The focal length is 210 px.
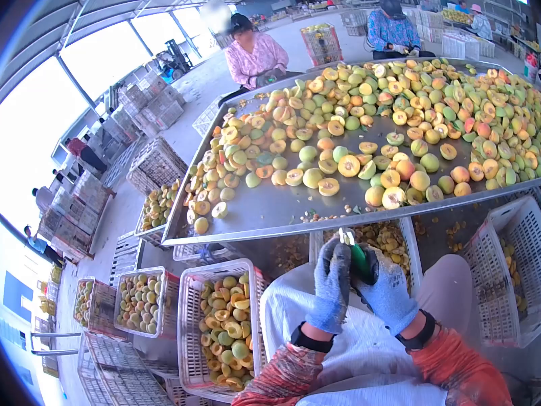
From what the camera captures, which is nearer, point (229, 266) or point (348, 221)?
point (348, 221)

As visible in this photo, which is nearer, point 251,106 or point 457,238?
point 457,238

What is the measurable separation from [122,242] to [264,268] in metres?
1.530

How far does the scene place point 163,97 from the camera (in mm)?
3498

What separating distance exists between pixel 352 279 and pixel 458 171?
53.9 centimetres

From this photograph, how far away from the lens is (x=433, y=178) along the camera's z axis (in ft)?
1.642

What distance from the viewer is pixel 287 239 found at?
103.3cm

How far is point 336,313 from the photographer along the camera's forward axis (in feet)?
0.804

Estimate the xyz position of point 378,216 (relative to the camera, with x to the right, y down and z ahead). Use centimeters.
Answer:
(26.2, 3.2, 46.0)

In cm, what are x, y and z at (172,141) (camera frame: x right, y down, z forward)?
(-154.8, -95.5, 288.5)

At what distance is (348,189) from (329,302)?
1.383 feet

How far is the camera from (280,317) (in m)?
0.455

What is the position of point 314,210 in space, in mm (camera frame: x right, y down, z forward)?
(129, 22, 606)

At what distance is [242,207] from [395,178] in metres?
0.520

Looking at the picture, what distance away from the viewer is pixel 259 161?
78.0 centimetres

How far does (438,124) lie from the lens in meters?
0.553

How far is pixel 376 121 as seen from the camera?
0.741 metres

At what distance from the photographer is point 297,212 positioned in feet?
2.064

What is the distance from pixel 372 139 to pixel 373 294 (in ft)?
1.960

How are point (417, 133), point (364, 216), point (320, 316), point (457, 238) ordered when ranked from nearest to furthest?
point (320, 316), point (364, 216), point (417, 133), point (457, 238)

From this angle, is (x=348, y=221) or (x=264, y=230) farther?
(x=264, y=230)

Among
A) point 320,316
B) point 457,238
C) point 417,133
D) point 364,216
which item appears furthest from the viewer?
point 457,238

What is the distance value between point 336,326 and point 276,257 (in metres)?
0.789
